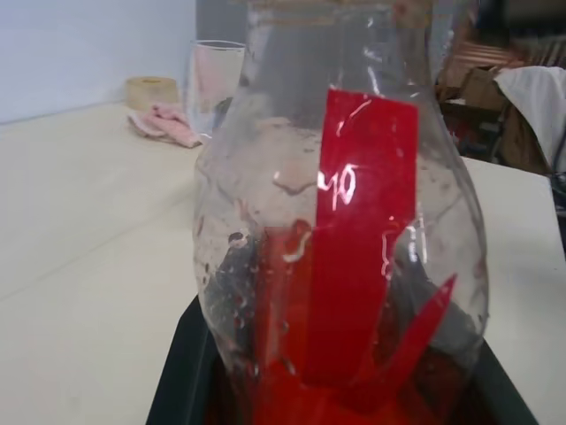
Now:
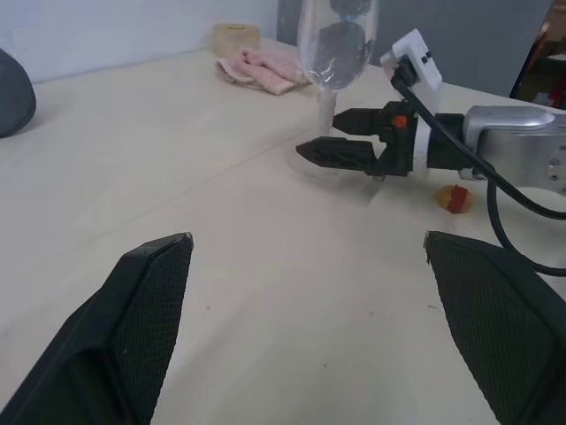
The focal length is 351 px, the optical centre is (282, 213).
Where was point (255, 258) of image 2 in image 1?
[144, 347]
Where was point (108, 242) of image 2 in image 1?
out of view
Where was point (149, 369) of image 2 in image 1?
on the gripper
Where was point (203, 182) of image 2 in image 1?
[96, 256]
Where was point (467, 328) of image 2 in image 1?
on the gripper
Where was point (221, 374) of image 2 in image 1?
out of view
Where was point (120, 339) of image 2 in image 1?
on the gripper
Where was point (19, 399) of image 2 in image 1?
on the gripper
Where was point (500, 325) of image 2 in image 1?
on the gripper
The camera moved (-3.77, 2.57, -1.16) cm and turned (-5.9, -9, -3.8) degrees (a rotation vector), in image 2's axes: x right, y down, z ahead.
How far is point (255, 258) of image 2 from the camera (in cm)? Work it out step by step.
Match in image 1: (144, 347)
Lens distortion: small
Without the rotation = (144, 347) rotated by (5.9, 9, 3.8) degrees = (201, 295)
Disparity in x = 201 - 255 = -54 px
Pixels from centre = 201 - 282 = -81 px
Depth = (focal length * move right - pixels from centre * move ahead) / disparity = (351 * (-3.77) - (-81) * (-1.16)) / (-54) = (-1323.27 - 93.96) / (-54) = -1417.23 / (-54) = 26.2 cm
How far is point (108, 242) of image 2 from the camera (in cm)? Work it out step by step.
Match in image 1: out of view, so can't triangulate
Estimated depth: about 26.6 cm
